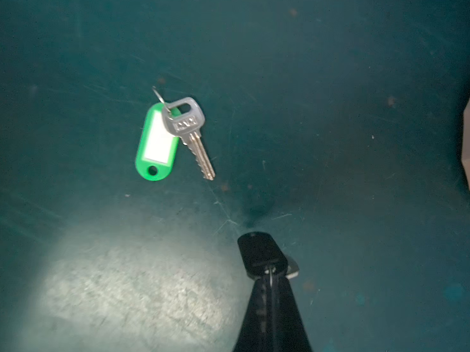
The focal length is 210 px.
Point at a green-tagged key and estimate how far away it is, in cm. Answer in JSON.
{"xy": [159, 143], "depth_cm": 14.2}
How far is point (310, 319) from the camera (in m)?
0.167
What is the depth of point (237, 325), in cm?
15.8
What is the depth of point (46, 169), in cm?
13.6
